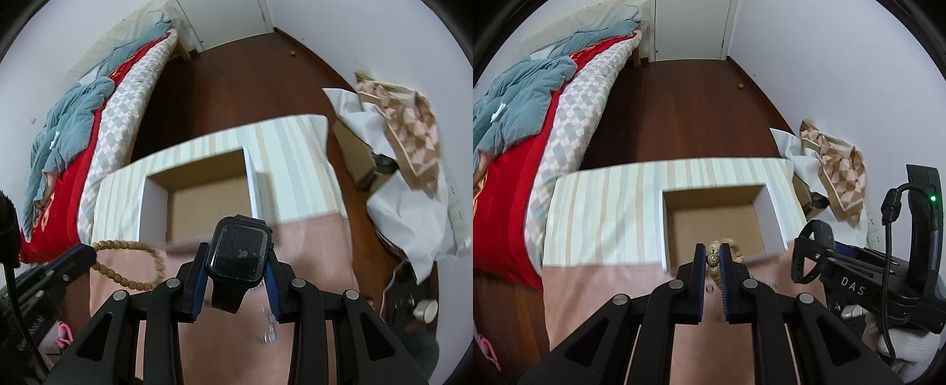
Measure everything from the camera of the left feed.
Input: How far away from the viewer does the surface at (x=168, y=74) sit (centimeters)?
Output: 158.2 cm
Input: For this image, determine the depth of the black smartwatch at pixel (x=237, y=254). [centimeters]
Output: 9.6 cm
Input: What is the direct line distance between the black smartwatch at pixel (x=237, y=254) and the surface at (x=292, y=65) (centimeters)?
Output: 150.9 cm
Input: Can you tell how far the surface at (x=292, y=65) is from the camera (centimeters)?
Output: 106.3 cm
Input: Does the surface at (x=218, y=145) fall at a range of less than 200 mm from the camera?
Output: nope
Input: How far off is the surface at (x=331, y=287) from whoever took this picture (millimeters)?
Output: 209 mm
